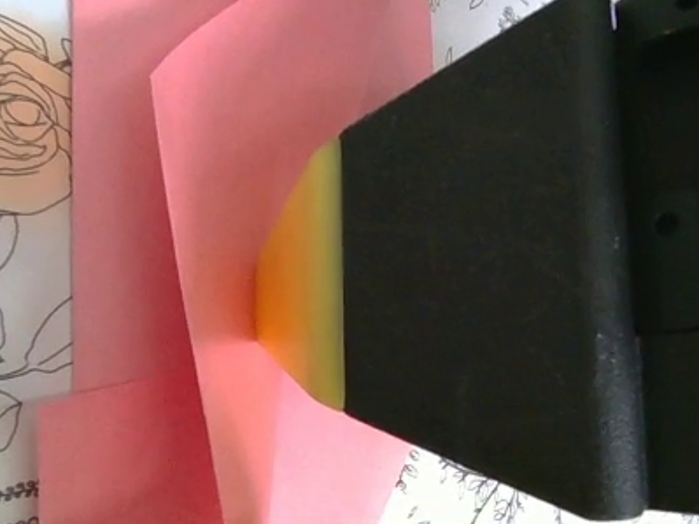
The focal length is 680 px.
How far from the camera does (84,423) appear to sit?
0.342ft

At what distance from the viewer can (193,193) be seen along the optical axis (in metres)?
0.116

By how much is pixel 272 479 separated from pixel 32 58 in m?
0.080

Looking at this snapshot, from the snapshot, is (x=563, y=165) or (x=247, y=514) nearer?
(x=563, y=165)

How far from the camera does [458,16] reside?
7.56 inches

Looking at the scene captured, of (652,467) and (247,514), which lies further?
(247,514)

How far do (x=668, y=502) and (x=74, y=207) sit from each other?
0.093m

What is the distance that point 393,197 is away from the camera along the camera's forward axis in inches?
3.38

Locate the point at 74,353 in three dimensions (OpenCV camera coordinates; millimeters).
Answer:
(-42, 14, 105)

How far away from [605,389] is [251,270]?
70mm

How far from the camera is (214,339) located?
11.5 centimetres

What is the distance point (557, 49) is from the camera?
7.8 centimetres

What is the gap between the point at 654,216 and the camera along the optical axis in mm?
77

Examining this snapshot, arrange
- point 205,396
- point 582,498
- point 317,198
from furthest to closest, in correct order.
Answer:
1. point 205,396
2. point 317,198
3. point 582,498

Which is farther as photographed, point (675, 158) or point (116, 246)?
point (116, 246)

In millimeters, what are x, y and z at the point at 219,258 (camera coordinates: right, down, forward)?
(-22, 0, 118)

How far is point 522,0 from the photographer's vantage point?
22.0 cm

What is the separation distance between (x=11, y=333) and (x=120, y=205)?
2.7cm

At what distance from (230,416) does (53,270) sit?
1.43 inches

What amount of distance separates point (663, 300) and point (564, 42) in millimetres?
31

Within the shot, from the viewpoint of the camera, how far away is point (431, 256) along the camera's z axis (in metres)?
0.082

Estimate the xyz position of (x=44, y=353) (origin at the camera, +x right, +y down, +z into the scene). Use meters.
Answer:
(-0.045, 0.014, 0.102)

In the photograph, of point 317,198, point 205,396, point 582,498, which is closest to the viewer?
point 582,498
